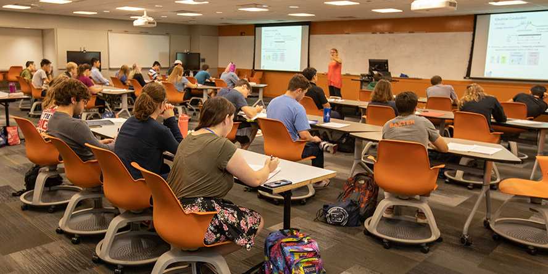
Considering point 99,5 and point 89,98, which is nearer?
point 89,98

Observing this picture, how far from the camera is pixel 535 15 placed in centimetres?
970

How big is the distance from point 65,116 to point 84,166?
0.47m

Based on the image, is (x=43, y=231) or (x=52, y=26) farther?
(x=52, y=26)

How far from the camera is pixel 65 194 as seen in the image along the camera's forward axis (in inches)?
177

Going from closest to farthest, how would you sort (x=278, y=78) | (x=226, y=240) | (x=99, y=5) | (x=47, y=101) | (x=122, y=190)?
(x=226, y=240) → (x=122, y=190) → (x=47, y=101) → (x=99, y=5) → (x=278, y=78)

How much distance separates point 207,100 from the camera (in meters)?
2.61

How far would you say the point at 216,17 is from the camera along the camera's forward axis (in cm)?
1338

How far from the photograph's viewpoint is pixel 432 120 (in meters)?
6.80

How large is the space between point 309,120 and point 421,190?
1.96 m

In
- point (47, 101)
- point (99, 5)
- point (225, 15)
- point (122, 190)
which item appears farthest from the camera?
point (225, 15)

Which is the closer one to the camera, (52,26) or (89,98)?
(89,98)

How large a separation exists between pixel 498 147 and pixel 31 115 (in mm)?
8922

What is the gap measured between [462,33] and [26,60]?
13.5 m

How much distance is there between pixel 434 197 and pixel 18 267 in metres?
3.90

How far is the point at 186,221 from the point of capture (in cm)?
226

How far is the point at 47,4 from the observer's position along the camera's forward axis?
10.9m

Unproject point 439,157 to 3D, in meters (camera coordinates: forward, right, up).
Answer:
(4.11, 1.52, -0.18)

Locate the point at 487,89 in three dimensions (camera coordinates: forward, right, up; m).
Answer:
(10.74, 5.13, 1.14)

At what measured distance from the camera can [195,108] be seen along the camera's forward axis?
10.8 m

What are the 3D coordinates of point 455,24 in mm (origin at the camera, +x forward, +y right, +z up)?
(11094, 4498, 2782)

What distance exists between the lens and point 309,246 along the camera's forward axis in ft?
8.72

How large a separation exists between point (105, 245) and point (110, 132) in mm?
1421
